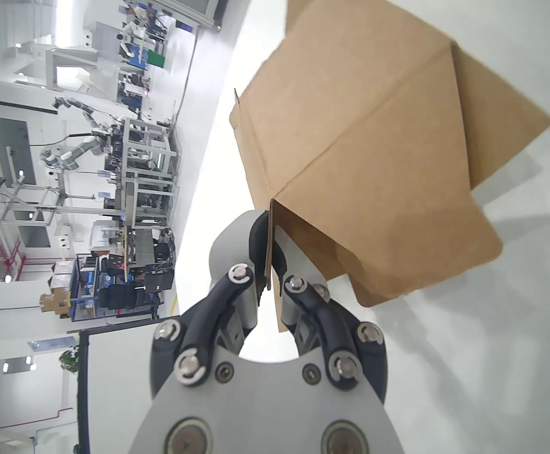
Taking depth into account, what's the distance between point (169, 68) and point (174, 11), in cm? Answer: 331.6 centimetres
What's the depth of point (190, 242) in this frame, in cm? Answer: 42.9 centimetres
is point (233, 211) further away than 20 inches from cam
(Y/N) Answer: N
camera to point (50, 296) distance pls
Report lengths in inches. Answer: 144.3 inches
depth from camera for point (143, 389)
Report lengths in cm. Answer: 52.4 centimetres
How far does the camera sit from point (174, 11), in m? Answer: 1.904 metres
